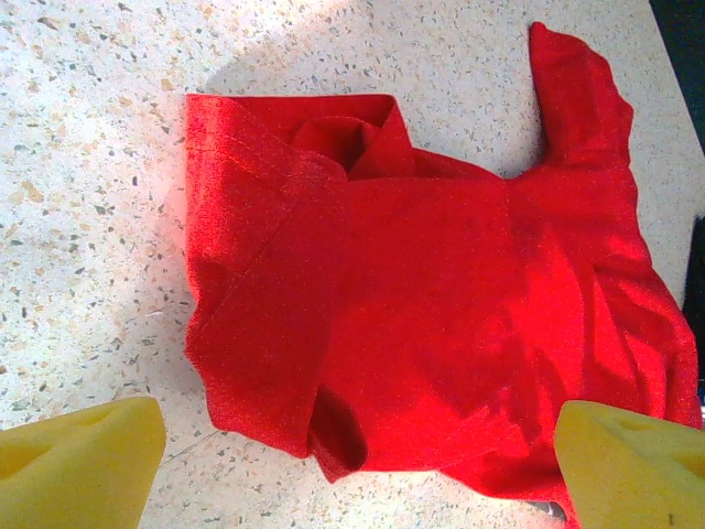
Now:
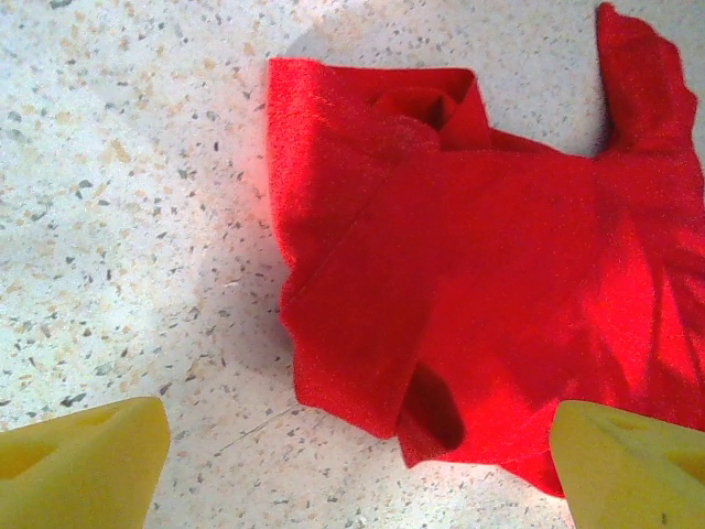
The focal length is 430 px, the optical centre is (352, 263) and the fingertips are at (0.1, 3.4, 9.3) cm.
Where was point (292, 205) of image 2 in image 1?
[200, 242]
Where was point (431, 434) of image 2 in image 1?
[334, 455]
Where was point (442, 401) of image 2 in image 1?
[345, 422]
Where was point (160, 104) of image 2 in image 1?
[74, 143]
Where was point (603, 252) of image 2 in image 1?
[527, 265]
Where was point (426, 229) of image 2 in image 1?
[329, 262]
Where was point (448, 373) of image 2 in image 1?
[352, 394]
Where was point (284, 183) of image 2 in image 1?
[195, 221]
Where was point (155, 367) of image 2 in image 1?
[77, 398]
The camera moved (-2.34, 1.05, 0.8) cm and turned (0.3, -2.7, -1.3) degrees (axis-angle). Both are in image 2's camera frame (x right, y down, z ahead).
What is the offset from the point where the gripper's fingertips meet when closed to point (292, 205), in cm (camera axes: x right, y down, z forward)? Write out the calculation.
Same point in image 1: (200, 242)
Lens distortion: small
Corrected for the turn = (200, 242) rotated by (-0.3, 2.7, 1.3) degrees = (223, 241)
Parallax in x = 223 - 292 = -69 px
Pixels from centre = 223 - 352 = -129 px
Depth = (focal length * move right - pixels from centre * move ahead) / parallax = (430 * (-2.34) - (-129) * 0.8) / (-69) = (-1006.2 - (-103.2)) / (-69) = -903 / (-69) = 13.1 cm
Right of the camera = (x - centre x) * depth / focal length = (292 - 352) * 13.1 / 430 = -1.8 cm
Down from the camera = (y - centre y) * depth / focal length = (205 - 263) * 13.1 / 430 = -1.8 cm
Offset = (right, down, depth) - fingertips = (-1.8, -1.8, 13.1) - (0.1, 3.4, 9.3) = (-1.9, -5.2, 3.8) cm
Between the fingers? no
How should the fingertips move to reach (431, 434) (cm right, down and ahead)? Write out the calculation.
Same point in image 1: (334, 455)
Lens distortion: small
Corrected for the turn = (334, 455) rotated by (-0.3, 2.7, 1.3) degrees = (350, 457)
Parallax in x = 350 - 431 = -81 px
Pixels from centre = 350 - 352 = -2 px
Depth = (focal length * move right - pixels from centre * move ahead) / parallax = (430 * (-2.34) - (-2) * 0.8) / (-81) = (-1006.2 - (-1.6)) / (-81) = -1004.6 / (-81) = 12.4 cm
Right of the camera = (x - centre x) * depth / focal length = (431 - 352) * 12.4 / 430 = 2.3 cm
Down from the camera = (y - centre y) * depth / focal length = (434 - 263) * 12.4 / 430 = 4.9 cm
Offset = (right, down, depth) - fingertips = (2.3, 4.9, 12.4) - (0.1, 3.4, 9.3) = (2.2, 1.5, 3.1) cm
Between the fingers? no
